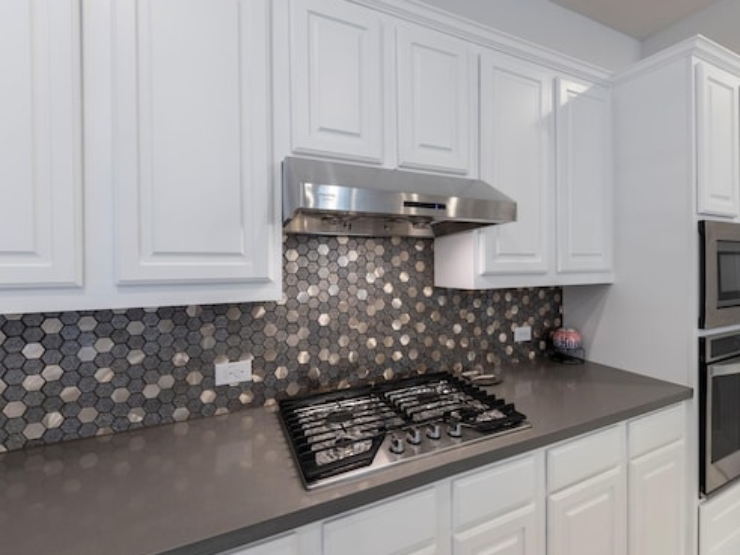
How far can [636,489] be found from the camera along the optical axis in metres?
1.63

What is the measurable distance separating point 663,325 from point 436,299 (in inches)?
40.3

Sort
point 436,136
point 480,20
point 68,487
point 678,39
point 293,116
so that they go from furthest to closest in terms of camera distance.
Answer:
1. point 678,39
2. point 480,20
3. point 436,136
4. point 293,116
5. point 68,487

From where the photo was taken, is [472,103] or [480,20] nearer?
[472,103]

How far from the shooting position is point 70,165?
1.11 m

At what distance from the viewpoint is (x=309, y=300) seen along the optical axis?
5.66 feet

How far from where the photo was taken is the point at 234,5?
129 centimetres

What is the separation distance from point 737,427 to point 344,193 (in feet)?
6.83

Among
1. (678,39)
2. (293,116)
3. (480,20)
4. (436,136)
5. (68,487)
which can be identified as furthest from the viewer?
(678,39)

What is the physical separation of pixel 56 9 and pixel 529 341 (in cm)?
225

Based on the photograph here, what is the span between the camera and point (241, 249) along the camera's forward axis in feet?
4.30

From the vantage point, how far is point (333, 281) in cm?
177

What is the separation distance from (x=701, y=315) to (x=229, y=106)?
1.98 meters

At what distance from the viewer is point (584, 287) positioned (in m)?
2.26

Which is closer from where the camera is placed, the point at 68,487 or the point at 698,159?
the point at 68,487

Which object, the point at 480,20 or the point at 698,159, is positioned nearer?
the point at 698,159

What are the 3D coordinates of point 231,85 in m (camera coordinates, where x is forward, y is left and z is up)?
(1.29, 0.40, 0.56)

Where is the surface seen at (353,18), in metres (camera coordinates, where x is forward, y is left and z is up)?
(1.46, 0.05, 0.87)

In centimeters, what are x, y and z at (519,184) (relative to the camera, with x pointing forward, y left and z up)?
(182, -64, 40)

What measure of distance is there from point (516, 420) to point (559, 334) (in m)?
1.01

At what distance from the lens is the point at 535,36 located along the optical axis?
2.30 metres

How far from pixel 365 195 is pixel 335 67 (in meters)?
0.47

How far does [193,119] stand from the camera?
4.08 feet
